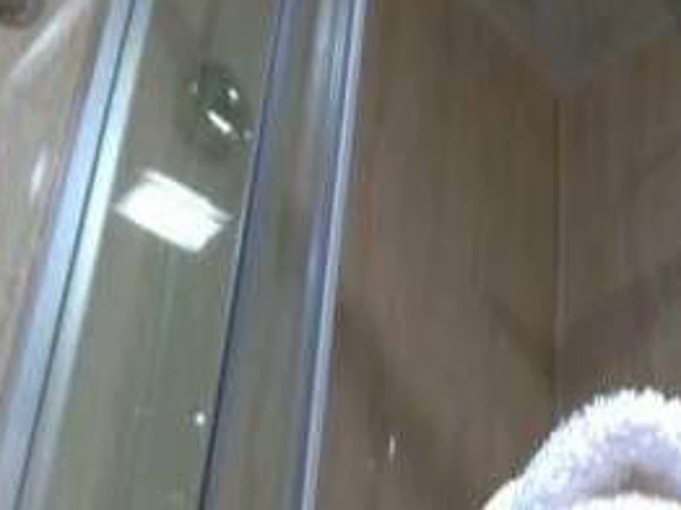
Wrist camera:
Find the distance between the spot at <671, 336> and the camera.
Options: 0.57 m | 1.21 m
1.21 m
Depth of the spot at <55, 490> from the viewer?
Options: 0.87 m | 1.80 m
0.87 m
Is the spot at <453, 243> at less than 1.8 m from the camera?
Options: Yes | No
Yes
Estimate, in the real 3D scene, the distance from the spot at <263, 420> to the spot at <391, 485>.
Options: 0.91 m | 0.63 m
0.63 m
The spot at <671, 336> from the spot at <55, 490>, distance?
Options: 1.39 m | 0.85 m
0.85 m
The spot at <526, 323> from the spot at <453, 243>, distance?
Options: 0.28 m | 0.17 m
0.17 m
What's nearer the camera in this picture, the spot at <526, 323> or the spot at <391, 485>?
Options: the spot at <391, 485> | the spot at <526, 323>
the spot at <391, 485>
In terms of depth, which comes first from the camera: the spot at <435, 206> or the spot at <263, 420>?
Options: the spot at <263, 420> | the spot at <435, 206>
the spot at <263, 420>
